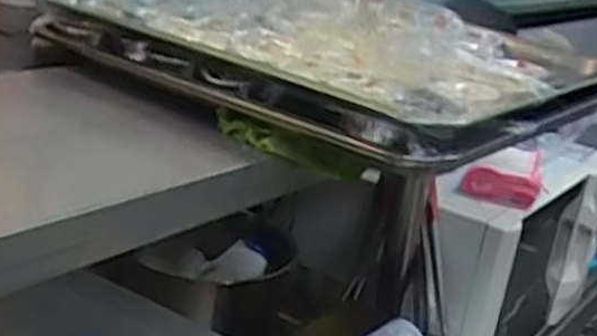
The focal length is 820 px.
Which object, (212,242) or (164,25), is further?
(212,242)

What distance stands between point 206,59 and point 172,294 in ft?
0.824

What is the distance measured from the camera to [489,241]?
36.44 inches

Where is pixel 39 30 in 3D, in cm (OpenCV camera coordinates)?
(-26.1, -13.8, 82.6)

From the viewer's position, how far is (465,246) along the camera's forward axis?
94.5 centimetres

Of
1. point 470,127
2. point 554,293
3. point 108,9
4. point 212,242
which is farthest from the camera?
point 554,293

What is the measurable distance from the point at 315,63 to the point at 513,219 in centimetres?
37.3

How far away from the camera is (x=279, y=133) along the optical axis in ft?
2.092

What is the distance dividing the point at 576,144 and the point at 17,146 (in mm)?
730

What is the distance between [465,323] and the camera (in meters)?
1.057

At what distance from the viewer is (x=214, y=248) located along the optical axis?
3.380ft

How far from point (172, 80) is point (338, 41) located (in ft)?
0.547

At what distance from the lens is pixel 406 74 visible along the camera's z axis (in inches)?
25.46

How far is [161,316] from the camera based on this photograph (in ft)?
2.530

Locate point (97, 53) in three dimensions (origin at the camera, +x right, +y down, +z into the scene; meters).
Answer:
(-0.186, -0.107, 0.759)

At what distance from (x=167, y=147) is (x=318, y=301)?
434mm

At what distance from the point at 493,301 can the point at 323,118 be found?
0.485 meters

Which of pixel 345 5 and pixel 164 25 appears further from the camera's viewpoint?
pixel 345 5

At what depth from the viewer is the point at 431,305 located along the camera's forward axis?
0.866 metres

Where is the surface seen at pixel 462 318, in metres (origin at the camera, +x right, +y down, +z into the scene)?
(0.211, 0.194, 1.054)

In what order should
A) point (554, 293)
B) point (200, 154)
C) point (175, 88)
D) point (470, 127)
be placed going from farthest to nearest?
point (554, 293) → point (175, 88) → point (200, 154) → point (470, 127)

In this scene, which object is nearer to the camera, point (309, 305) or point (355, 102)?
point (355, 102)

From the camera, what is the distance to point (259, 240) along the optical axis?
1.005m
